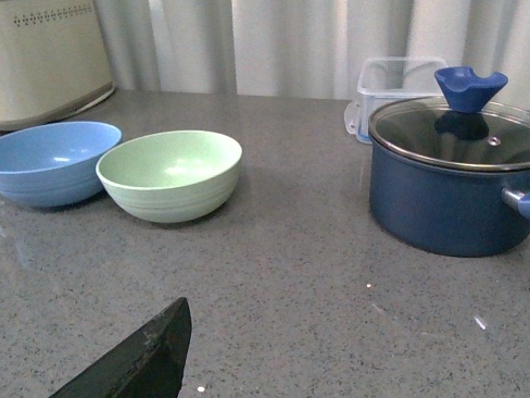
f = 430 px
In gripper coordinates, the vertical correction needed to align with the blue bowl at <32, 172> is 95mm down.
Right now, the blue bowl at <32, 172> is 406mm from the gripper tips.
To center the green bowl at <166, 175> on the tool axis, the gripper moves 184mm to the left and 133mm down.
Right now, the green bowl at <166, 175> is 422mm from the gripper tips.
